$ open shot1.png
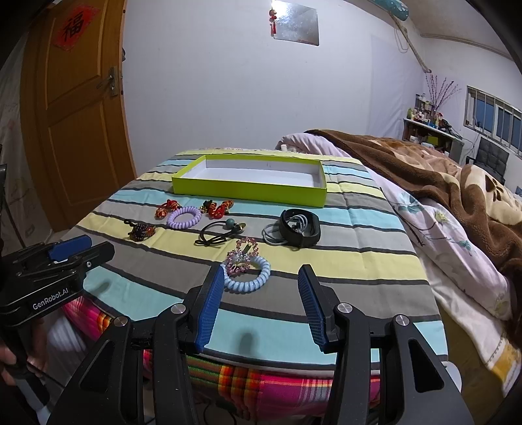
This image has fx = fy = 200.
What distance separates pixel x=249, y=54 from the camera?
roughly 107.3 centimetres
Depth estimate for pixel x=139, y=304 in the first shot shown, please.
roughly 16.4 centimetres
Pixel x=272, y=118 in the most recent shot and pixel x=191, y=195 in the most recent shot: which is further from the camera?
pixel x=272, y=118 in the most recent shot
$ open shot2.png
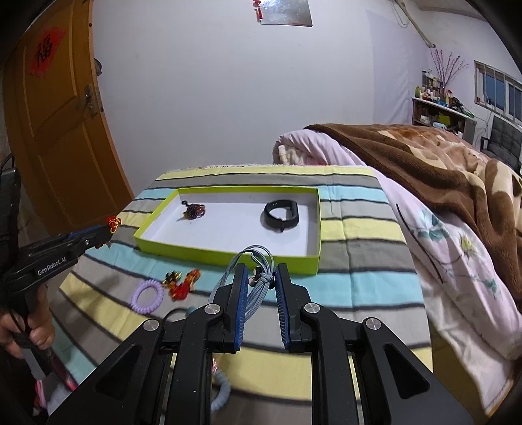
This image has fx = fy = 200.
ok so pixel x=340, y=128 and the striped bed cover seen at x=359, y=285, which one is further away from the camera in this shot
pixel x=340, y=128
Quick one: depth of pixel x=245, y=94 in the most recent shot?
roughly 114.6 centimetres
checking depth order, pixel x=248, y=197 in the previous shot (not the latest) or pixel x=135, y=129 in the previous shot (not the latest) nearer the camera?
pixel x=248, y=197 in the previous shot (not the latest)
